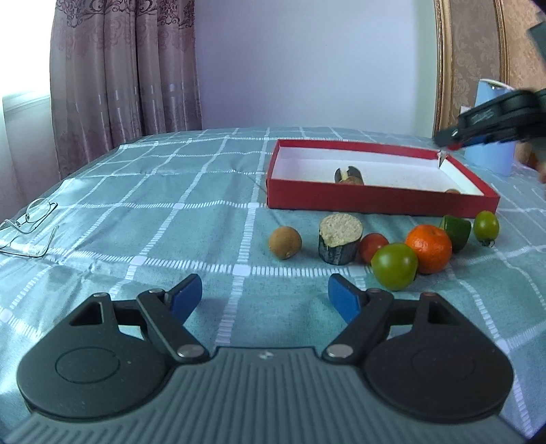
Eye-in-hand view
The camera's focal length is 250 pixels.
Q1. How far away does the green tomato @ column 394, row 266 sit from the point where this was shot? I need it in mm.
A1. Somewhere near 155 millimetres.

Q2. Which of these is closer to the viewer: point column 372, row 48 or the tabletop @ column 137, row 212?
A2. The tabletop @ column 137, row 212 is nearer.

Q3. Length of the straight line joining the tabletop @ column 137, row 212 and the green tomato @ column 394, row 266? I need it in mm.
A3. Roughly 271 millimetres.

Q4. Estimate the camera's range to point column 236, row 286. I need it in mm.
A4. 176 millimetres, roughly.

